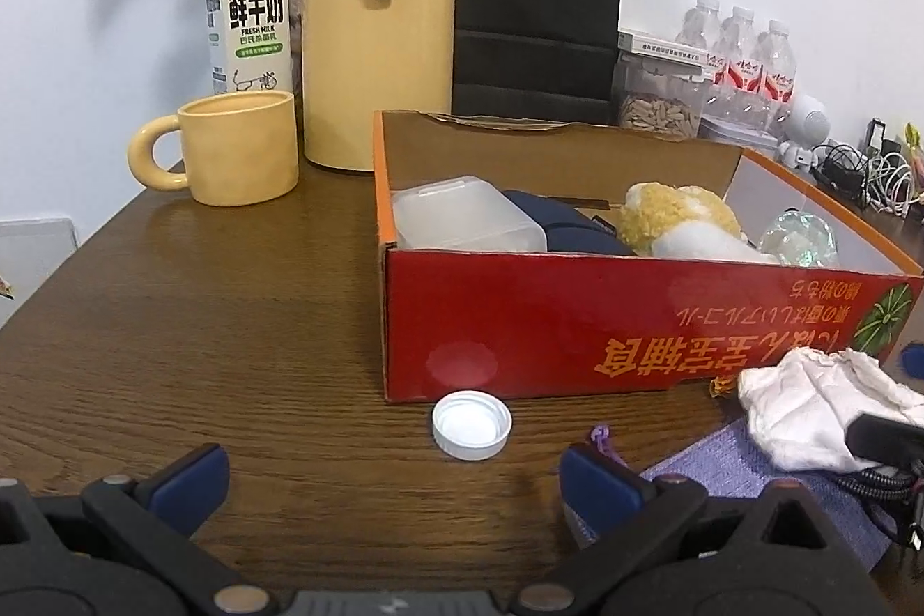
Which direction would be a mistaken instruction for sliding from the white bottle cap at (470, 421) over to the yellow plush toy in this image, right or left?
left
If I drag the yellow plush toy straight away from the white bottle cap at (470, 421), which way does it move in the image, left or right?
right
